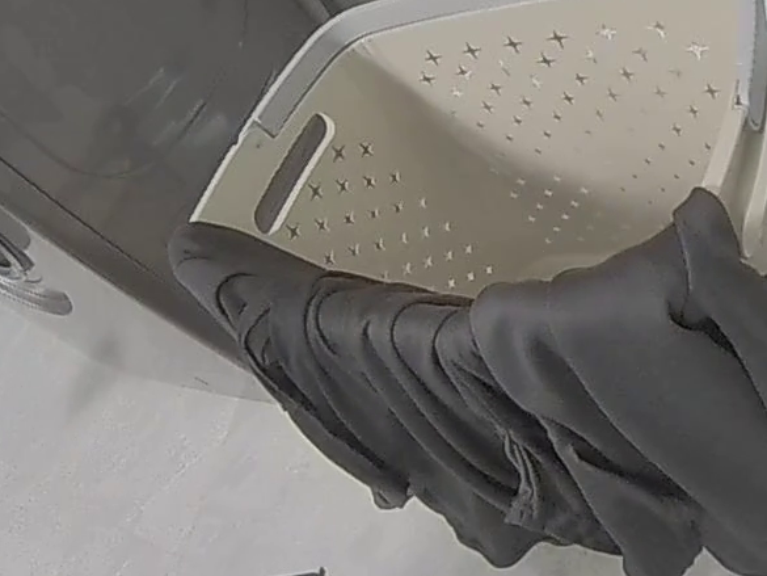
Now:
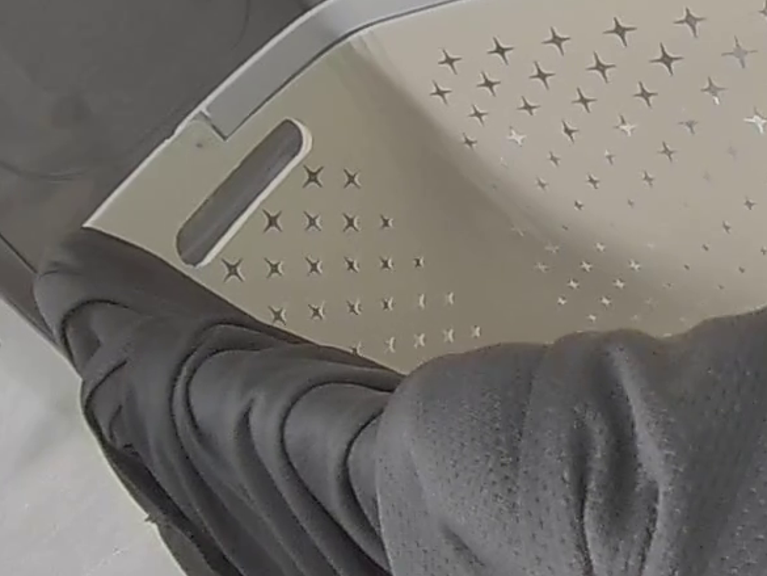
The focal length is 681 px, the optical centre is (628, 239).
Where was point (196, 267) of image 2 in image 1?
[269, 234]
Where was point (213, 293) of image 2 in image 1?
[286, 251]
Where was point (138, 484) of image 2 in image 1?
[281, 390]
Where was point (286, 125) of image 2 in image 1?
[315, 118]
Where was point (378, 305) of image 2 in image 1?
[396, 240]
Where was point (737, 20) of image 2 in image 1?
[636, 32]
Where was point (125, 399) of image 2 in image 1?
[272, 333]
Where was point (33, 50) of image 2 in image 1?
[87, 76]
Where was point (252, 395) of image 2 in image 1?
[367, 317]
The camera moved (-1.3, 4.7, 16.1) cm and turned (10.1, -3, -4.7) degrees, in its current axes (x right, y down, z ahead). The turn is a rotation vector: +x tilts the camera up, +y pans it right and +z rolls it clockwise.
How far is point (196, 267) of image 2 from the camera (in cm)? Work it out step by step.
Match in image 1: (269, 234)
Lens distortion: too large to triangulate
Depth by eye ≈ 33.6 cm
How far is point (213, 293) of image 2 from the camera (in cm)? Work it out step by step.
Match in image 1: (286, 251)
Lens distortion: too large to triangulate
Depth by eye ≈ 33.4 cm
